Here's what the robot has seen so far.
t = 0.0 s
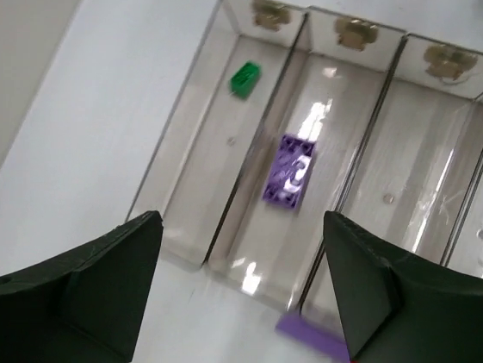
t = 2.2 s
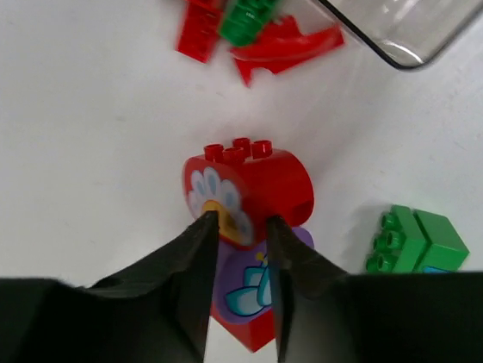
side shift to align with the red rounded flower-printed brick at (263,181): right 10 mm
